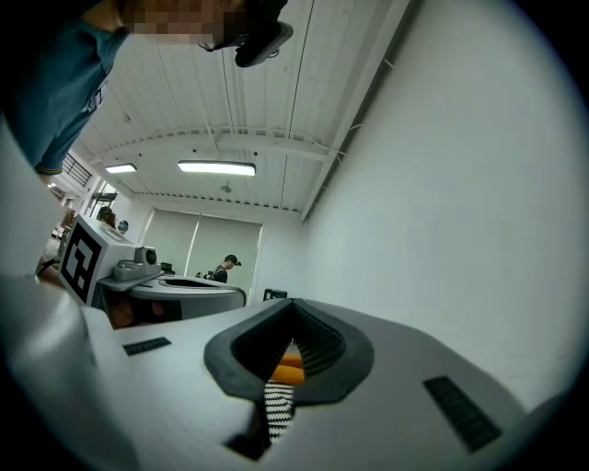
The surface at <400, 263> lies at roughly 59.6 cm from the camera.
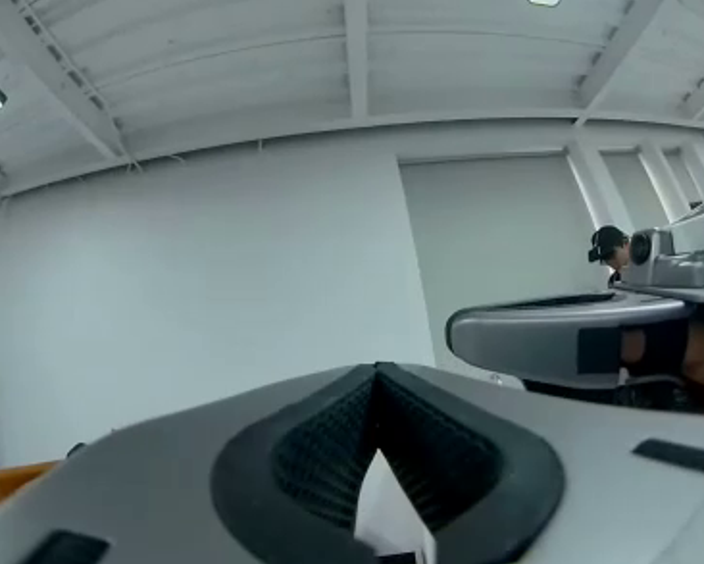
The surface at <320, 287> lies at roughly 161.2 cm from the camera.
